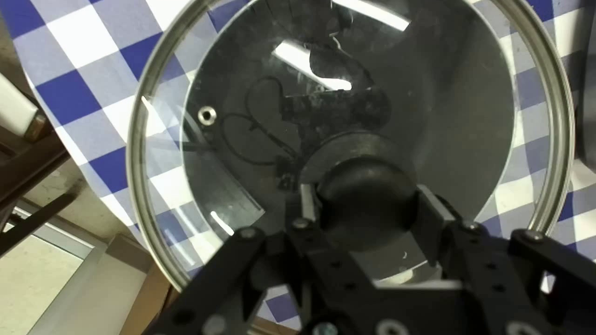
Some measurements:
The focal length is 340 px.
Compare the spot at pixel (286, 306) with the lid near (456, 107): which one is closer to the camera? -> The lid near (456, 107) is nearer the lens.
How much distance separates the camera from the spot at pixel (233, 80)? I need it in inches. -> The spot at pixel (233, 80) sits about 6.8 inches away.
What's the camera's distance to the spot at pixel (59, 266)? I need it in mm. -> 1107 millimeters, roughly.
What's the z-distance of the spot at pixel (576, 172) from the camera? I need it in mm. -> It's 384 millimeters away.
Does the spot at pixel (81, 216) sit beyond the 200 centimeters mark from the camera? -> No
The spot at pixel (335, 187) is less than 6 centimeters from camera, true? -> No
